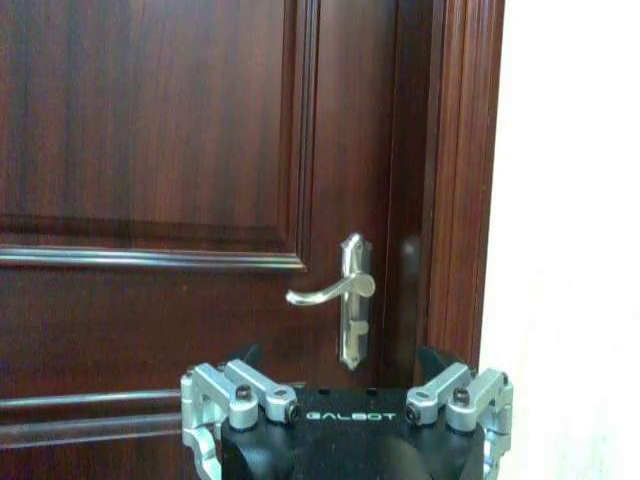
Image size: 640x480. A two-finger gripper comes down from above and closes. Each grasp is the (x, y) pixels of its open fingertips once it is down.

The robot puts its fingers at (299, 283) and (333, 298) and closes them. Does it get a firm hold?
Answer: No

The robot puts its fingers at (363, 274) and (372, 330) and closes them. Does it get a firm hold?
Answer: No

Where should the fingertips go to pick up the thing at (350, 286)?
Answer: [[327, 268], [328, 305]]

